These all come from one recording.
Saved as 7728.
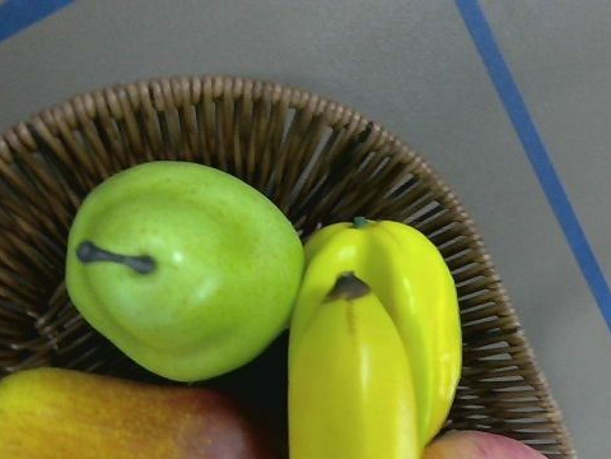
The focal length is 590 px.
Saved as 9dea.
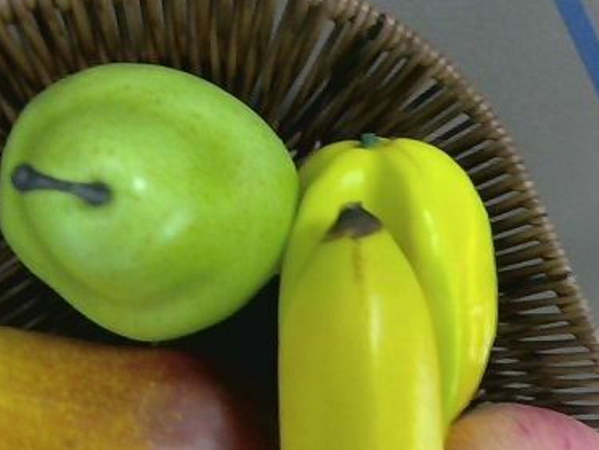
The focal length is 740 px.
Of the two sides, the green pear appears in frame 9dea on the left.
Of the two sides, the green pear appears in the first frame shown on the left.
